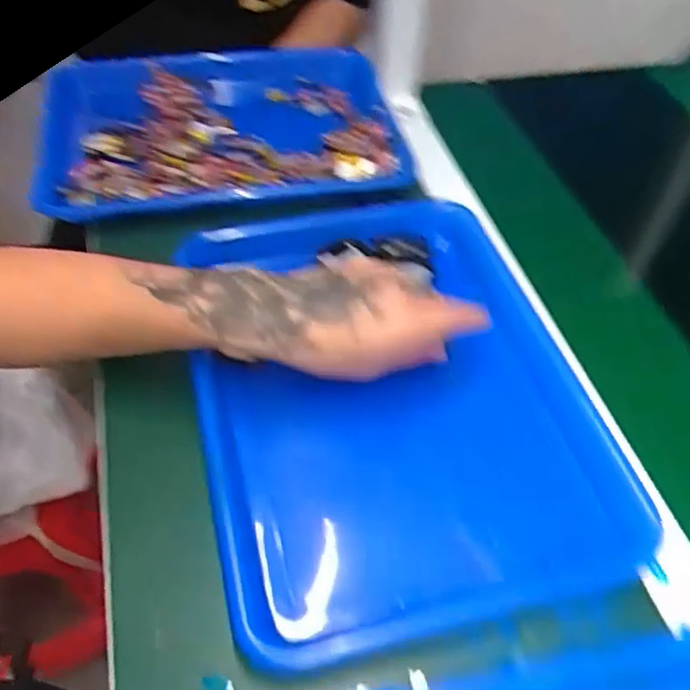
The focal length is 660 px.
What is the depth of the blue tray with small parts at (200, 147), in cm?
65.9
